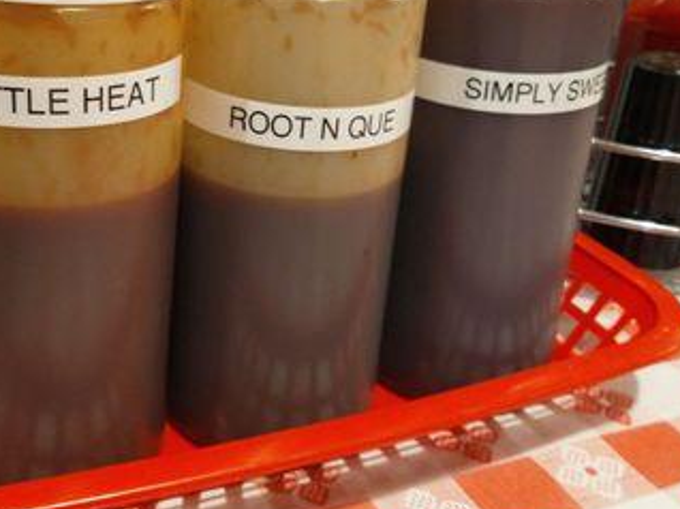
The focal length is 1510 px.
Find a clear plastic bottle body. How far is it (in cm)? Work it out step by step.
Pixel: (39, 244)
Edges: (39, 5), (39, 475)
Apparent size = 475 - 5 = 470 px
Actual size ~ 13.1 cm
Distance from the camera = focal length * actual size / apparent size = 1510 * 13.1 / 470 = 42.1 cm
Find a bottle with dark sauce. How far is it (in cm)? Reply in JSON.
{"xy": [291, 122], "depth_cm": 43.4}
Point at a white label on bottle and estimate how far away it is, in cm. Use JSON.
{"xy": [48, 97], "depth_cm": 39.5}
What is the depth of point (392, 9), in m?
0.434
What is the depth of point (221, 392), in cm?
47.1
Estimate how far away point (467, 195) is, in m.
0.491
